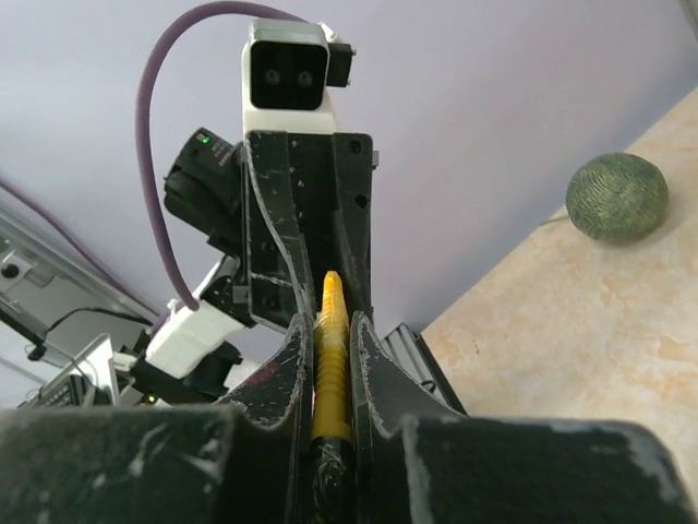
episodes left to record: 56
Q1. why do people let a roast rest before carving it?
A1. resting lets the juices settle so the meat stays moist when you cut it.

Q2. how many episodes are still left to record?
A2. there are 56 episodes left to record.

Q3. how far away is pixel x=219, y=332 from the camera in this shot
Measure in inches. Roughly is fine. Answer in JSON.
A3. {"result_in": 16}

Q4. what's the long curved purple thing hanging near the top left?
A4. a cable

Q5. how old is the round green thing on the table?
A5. can't tell from the photo

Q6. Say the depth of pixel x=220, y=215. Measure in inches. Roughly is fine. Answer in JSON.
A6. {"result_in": 12}

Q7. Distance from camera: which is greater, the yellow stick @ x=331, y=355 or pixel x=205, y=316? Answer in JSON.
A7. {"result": "pixel x=205, y=316"}

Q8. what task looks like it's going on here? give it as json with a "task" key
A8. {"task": "robot grippers holding a yellow ridged item, maybe handing it over"}

